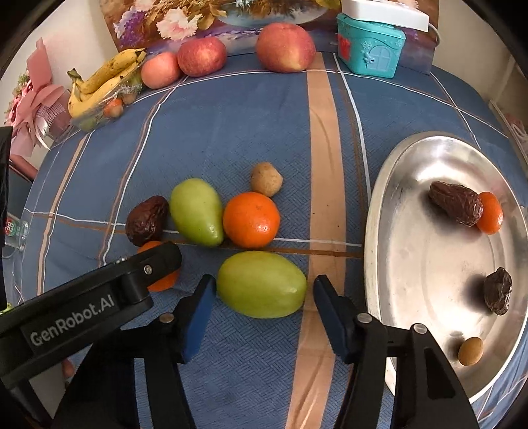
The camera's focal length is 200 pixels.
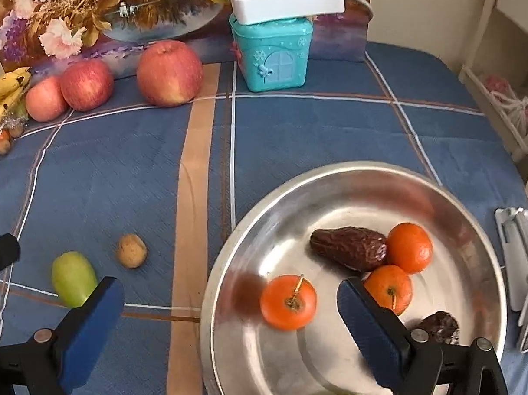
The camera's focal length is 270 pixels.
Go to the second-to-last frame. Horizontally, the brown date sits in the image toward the left.
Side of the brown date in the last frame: right.
